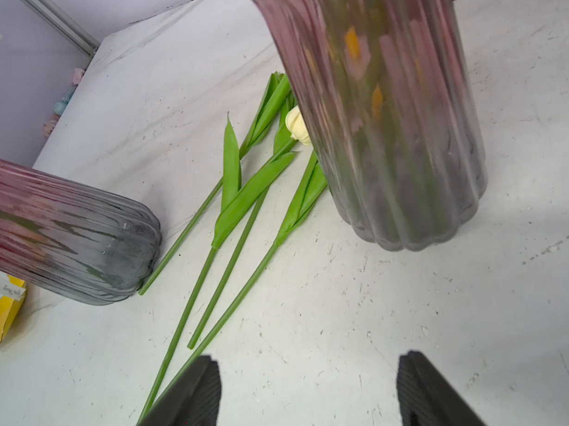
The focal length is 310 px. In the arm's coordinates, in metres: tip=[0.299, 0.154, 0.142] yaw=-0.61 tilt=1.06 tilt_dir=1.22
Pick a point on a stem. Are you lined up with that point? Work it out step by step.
Stem: pixel (207, 313)
Where the gripper would land if lowered straight down: (392, 383)
Gap right in the image ~ -0.151 m
Gap up in the image ~ 0.050 m
Image right, in the arm's axes = (cos(yaw), sin(yaw)) = (cos(-0.61), sin(-0.61)) = (0.820, -0.573)
Image up, in the arm's axes = (-sin(yaw), cos(yaw)) = (0.573, 0.820)
Move = gap right * image right + gap up * image up = -0.151 * (0.820, -0.573) + 0.050 * (0.573, 0.820) = (-0.095, 0.128) m
Goal = tip + move = (0.299, 0.154) + (-0.095, 0.128) = (0.204, 0.282) m
Distance to move = sqrt((-0.095)**2 + 0.128**2) = 0.159 m
Lined up (within 0.02 m)? 0.159 >= 0.02, so no
